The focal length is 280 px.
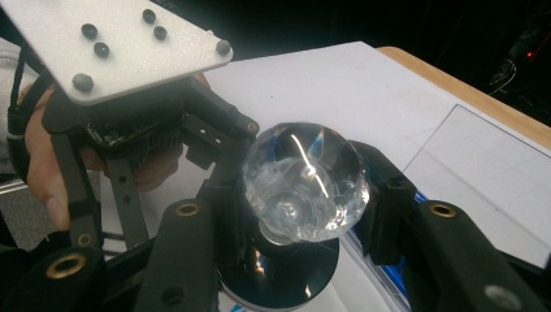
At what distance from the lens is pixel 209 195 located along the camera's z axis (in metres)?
0.077

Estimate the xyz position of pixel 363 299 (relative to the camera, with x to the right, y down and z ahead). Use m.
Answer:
(0.065, 0.106, 0.206)

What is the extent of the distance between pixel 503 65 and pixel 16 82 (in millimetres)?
2001

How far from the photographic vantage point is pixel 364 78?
18.19 inches

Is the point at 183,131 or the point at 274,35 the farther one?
the point at 274,35

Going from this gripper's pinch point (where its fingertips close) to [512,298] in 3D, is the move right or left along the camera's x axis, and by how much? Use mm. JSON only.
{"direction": "right", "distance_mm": 30}

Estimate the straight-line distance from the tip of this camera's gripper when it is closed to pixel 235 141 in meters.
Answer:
0.068

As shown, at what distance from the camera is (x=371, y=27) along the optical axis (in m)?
1.277

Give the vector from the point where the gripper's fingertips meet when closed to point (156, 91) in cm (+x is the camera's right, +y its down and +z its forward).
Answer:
(-6.9, -3.9, 3.0)

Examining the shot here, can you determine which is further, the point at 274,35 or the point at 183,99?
the point at 274,35

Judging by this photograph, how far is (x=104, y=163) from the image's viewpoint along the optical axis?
158 millimetres

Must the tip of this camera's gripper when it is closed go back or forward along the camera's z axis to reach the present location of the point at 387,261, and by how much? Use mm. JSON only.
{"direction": "back", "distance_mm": 30}

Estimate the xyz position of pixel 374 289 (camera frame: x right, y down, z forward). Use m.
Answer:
(0.076, 0.101, 0.213)

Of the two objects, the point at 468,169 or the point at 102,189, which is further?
the point at 468,169

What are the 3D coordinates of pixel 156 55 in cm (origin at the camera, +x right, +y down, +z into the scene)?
(-4.3, -3.6, 10.1)

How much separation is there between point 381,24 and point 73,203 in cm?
143.9

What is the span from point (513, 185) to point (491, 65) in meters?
1.605

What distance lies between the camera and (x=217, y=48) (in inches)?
4.38

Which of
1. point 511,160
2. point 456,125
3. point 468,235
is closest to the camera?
point 468,235

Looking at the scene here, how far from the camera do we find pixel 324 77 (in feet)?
1.500

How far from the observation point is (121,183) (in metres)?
0.137

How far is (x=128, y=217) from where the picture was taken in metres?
0.134

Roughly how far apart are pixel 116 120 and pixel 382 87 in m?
0.404

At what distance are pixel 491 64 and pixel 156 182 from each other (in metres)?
1.882

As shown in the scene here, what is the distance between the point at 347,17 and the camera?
1185 mm

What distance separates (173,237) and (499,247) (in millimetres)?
291

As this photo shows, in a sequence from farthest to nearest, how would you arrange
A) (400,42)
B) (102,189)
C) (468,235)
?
(400,42)
(102,189)
(468,235)
